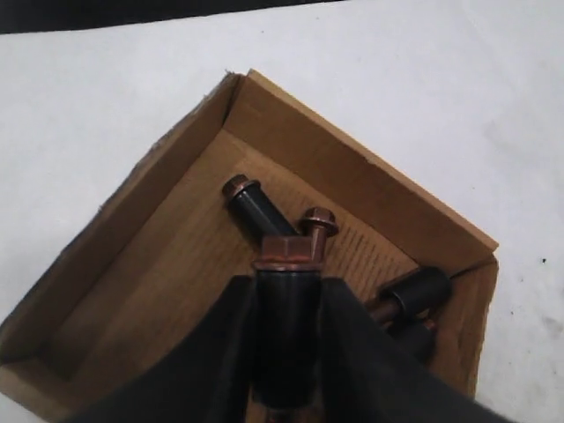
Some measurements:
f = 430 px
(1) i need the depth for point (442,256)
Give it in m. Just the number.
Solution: 0.222
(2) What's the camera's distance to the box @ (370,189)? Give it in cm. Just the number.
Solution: 21.2
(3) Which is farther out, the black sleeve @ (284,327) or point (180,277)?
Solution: point (180,277)
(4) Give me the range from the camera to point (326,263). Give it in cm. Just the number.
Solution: 21.5
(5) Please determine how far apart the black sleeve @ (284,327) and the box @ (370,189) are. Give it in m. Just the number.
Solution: 0.120
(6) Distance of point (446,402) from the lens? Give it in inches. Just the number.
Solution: 2.6
